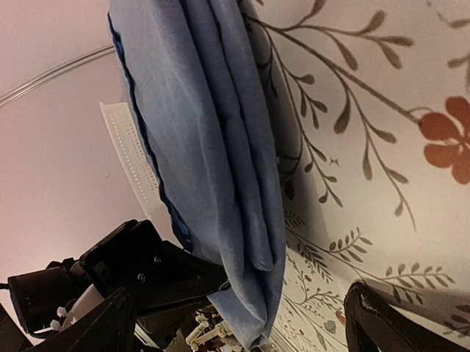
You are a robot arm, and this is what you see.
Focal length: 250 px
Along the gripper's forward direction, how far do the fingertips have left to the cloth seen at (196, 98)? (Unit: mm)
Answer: 22
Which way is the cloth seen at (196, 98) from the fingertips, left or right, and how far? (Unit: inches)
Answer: left: 0.6
